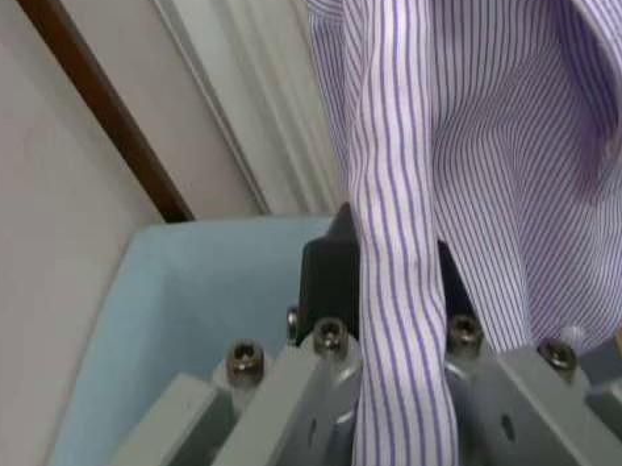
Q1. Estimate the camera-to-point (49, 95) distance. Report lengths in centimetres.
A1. 65.7

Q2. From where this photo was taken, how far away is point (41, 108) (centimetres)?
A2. 63.9

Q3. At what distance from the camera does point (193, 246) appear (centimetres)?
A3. 72.5

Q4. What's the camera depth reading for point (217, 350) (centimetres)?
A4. 76.4

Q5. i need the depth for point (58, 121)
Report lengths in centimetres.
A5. 66.5

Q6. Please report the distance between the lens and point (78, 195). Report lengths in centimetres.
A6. 67.4

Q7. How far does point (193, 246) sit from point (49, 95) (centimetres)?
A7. 27.4

